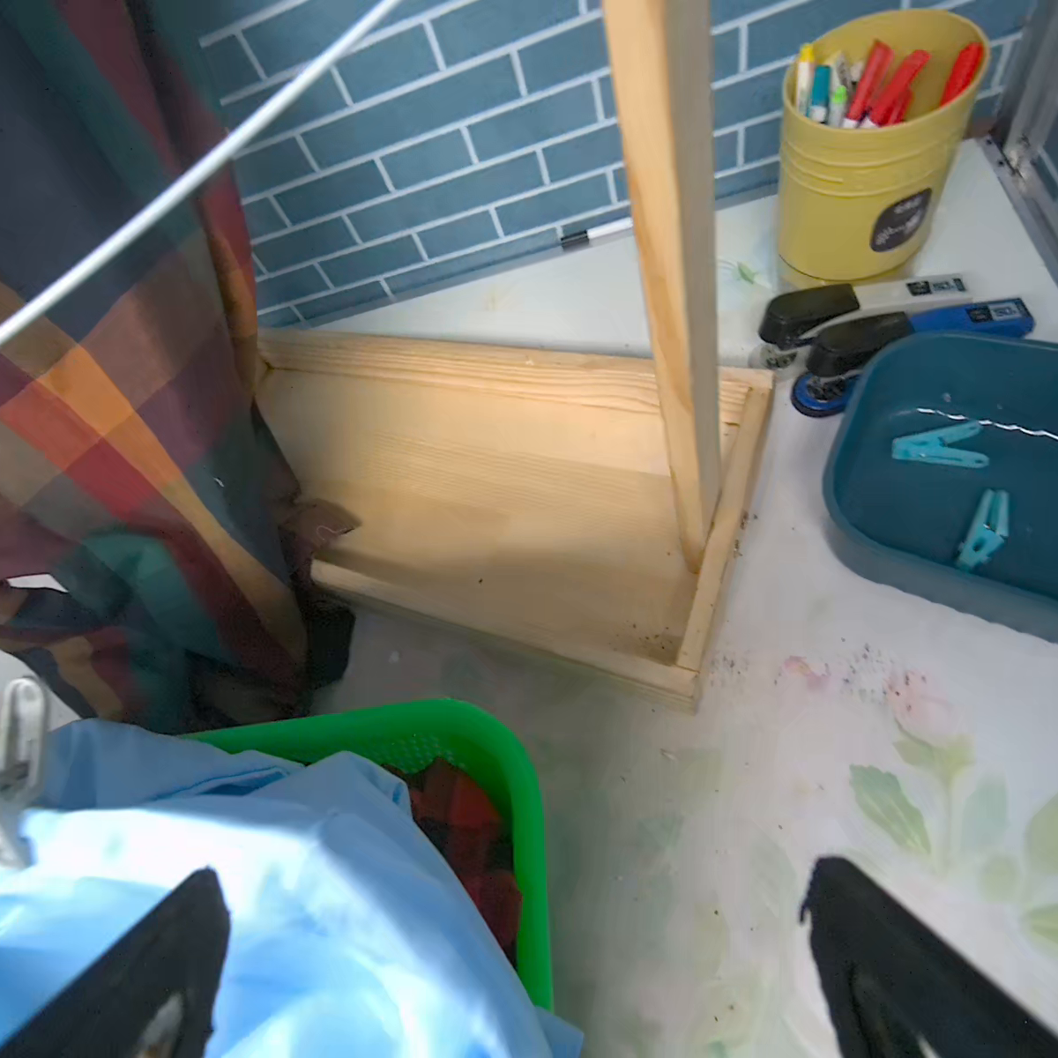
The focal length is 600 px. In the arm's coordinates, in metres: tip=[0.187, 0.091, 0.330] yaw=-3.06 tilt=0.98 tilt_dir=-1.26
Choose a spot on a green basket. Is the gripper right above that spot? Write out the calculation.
Green basket: pixel (411, 733)
Going straight down, the gripper lands at: (674, 885)
Error right in the image ~ -0.141 m
Error up in the image ~ 0.076 m
Image right, in the arm's axes = (cos(yaw), sin(yaw)) = (cos(-3.06), sin(-3.06)) = (-0.997, -0.082)
Image up, in the arm's axes = (-sin(yaw), cos(yaw)) = (0.082, -0.997)
Move = error right * image right + error up * image up = -0.141 * (-0.997, -0.082) + 0.076 * (0.082, -0.997) = (0.147, -0.064) m
New position = tip + move = (0.187, 0.091) + (0.147, -0.064) = (0.334, 0.027) m
Distance to move = sqrt(0.147**2 + (-0.064)**2) = 0.160 m
Lined up (within 0.02 m)? 0.160 >= 0.02, so no
